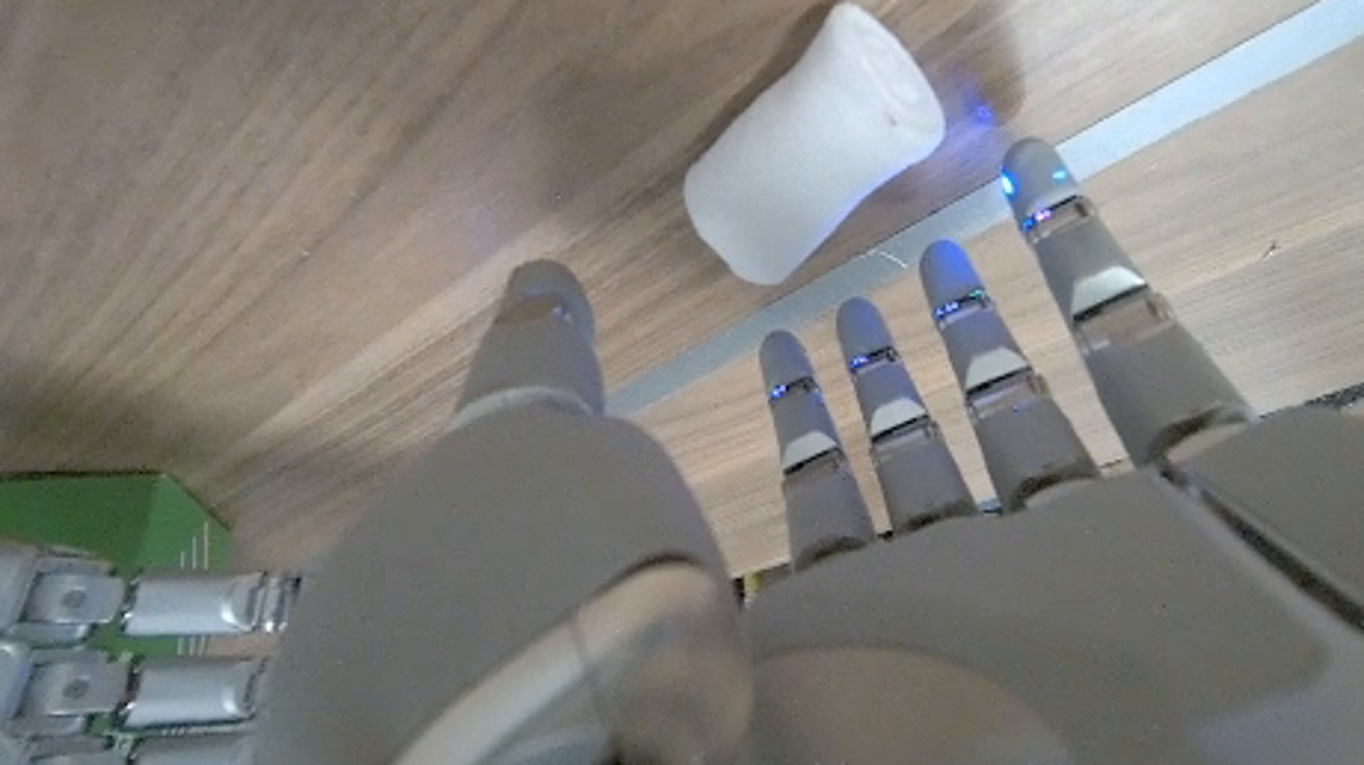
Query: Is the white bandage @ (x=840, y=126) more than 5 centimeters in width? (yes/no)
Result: No.
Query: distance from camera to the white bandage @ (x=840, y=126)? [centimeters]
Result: 13 centimeters.
